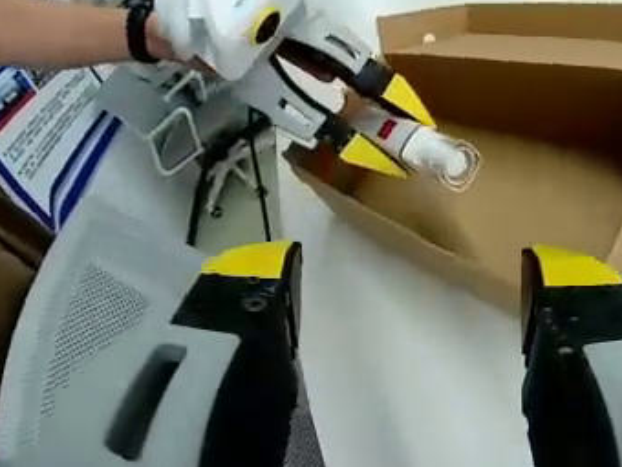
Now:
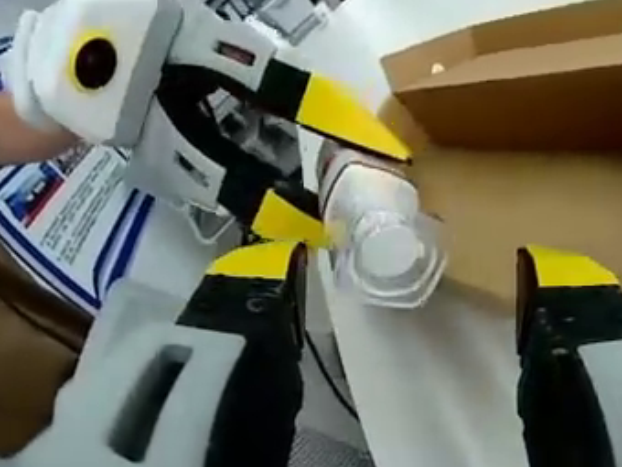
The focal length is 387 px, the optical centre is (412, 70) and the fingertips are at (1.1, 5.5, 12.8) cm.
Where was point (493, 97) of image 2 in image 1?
[478, 75]
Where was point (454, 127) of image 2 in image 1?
[436, 95]
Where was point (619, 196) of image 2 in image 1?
[581, 189]
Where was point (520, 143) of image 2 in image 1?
[495, 122]
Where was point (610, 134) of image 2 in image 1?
[583, 130]
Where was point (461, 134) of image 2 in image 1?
[441, 103]
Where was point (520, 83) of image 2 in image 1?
[507, 66]
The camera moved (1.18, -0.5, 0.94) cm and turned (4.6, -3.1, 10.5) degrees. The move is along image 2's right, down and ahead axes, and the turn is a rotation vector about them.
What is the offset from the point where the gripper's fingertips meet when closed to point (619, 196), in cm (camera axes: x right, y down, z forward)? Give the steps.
In image 1: (581, 189)
Lens distortion: too large to triangulate
Estimated depth ≈ 24.1 cm
Right of the camera ≈ 15.0 cm
Down from the camera ≈ 9.2 cm
From the fingertips = (right, down, depth) − fingertips = (15.0, 9.2, 24.1) − (1.1, 5.5, 12.8) = (13.9, 3.7, 11.3) cm
Would the fingertips close on that exact spot? no
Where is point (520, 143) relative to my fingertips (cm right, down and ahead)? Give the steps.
In image 1: (495, 122)
Lens distortion: too large to triangulate
Estimated depth ≈ 33.9 cm
Right of the camera ≈ 9.8 cm
Down from the camera ≈ 6.7 cm
From the fingertips = (right, down, depth) − fingertips = (9.8, 6.7, 33.9) − (1.1, 5.5, 12.8) = (8.7, 1.2, 21.1) cm
Would the fingertips close on that exact spot? no
